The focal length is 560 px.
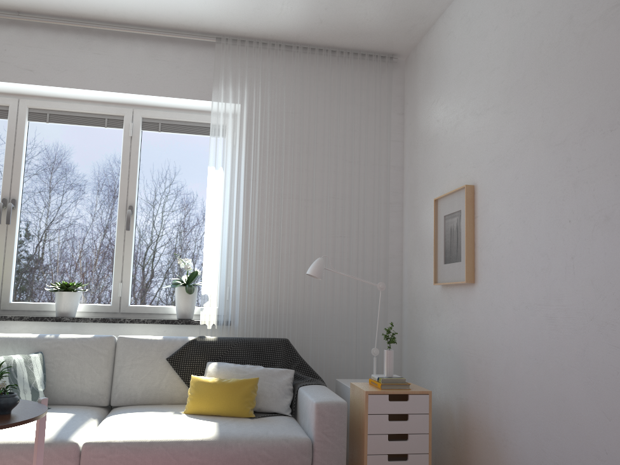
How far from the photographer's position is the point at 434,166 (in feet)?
11.7

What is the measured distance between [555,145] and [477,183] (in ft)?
2.24

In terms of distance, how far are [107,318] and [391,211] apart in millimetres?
2072

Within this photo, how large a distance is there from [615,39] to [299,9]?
208 cm

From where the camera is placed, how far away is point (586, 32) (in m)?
2.16

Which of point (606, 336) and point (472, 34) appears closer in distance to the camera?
point (606, 336)

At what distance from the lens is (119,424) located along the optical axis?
2.74 metres

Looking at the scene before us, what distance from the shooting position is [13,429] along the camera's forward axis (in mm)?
2568

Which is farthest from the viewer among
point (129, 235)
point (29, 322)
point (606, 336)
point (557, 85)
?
point (129, 235)

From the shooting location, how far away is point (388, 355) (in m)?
2.94

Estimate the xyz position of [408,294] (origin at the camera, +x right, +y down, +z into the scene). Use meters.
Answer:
(0.69, 0.43, 3.90)

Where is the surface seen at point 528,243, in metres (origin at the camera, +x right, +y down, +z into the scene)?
(0.96, 0.05, 2.47)

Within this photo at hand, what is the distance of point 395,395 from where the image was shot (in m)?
3.10

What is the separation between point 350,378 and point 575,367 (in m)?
1.92

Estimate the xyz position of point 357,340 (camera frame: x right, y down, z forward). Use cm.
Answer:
(33, 74, 387)

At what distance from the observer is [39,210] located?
12.8ft

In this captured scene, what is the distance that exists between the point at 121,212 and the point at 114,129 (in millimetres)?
608

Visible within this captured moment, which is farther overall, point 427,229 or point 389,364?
point 427,229

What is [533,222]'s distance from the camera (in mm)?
2443

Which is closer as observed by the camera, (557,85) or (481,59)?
(557,85)

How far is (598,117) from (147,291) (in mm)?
3021

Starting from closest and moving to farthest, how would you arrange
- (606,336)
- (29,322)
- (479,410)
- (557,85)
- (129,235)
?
(606,336) → (557,85) → (479,410) → (29,322) → (129,235)

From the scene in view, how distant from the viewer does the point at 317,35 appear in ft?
12.8
